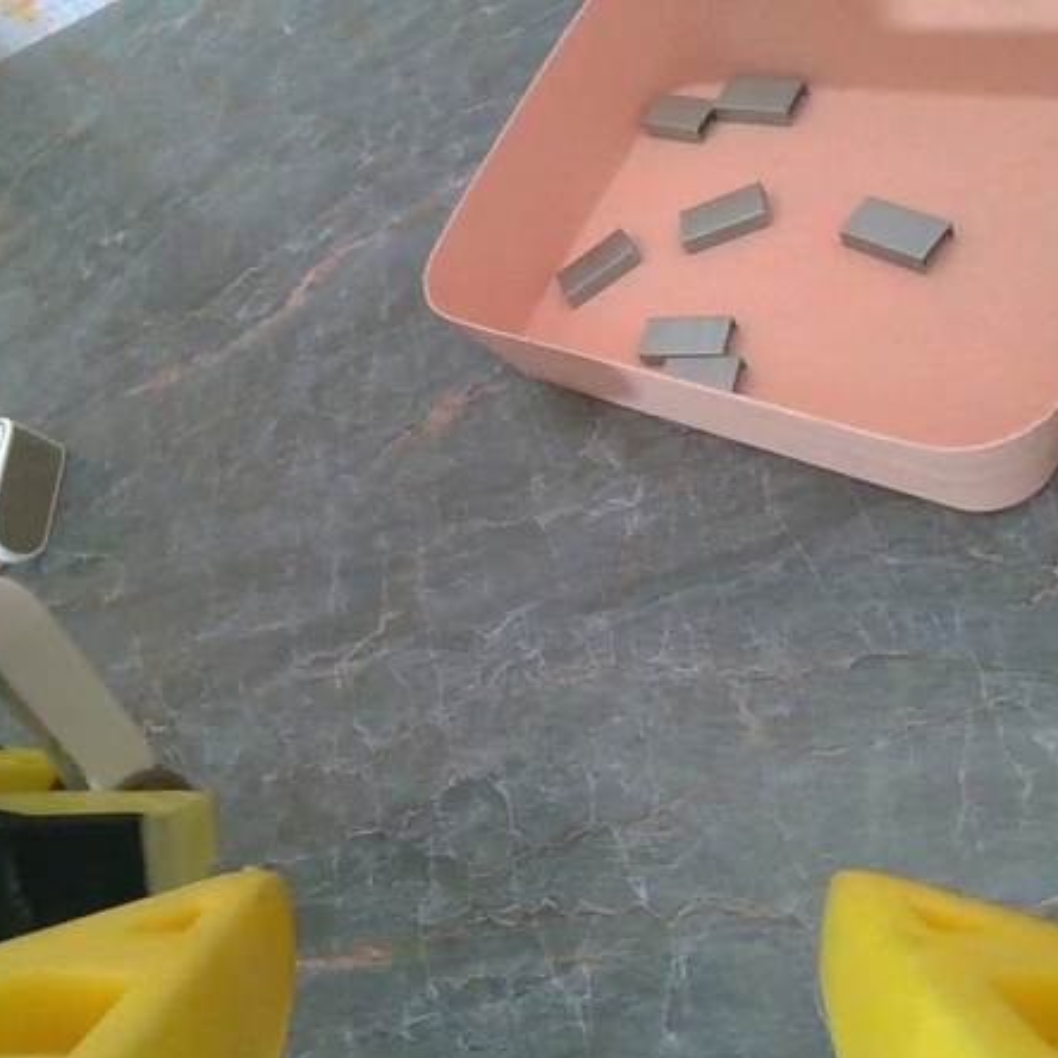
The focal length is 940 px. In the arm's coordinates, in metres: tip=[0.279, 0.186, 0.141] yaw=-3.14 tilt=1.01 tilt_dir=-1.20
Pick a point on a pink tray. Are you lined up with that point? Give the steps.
Pink tray: pixel (1052, 125)
Spot straight below the gripper: (863, 971)
Gap right in the image: about 0.078 m
Gap up in the image: about 0.198 m
Image right, in the arm's axes = (cos(yaw), sin(yaw)) = (cos(-3.14), sin(-3.14)) = (-1.000, -0.002)
Image up, in the arm's axes = (-sin(yaw), cos(yaw)) = (0.002, -1.000)
Move = gap right * image right + gap up * image up = 0.078 * (-1.000, -0.002) + 0.198 * (0.002, -1.000) = (-0.078, -0.198) m
Goal = tip + move = (0.279, 0.186) + (-0.078, -0.198) = (0.201, -0.012) m
Length of the move = sqrt((-0.078)^2 + (-0.198)^2) = 0.213 m
Lined up (within 0.02 m)? 0.213 >= 0.02, so no
